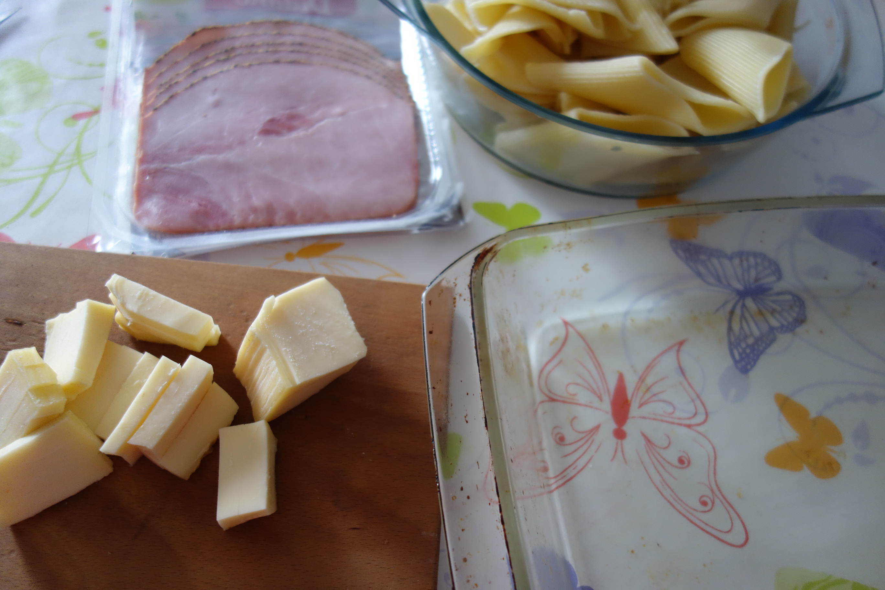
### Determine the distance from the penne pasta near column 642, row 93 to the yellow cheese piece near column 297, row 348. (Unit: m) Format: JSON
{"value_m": 0.137}

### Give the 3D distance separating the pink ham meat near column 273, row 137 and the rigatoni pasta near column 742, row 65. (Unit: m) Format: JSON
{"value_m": 0.173}

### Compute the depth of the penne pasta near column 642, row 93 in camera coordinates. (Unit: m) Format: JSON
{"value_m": 0.205}

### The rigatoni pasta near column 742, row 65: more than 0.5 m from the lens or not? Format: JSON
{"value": false}

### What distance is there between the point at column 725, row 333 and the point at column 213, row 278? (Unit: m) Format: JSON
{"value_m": 0.181}

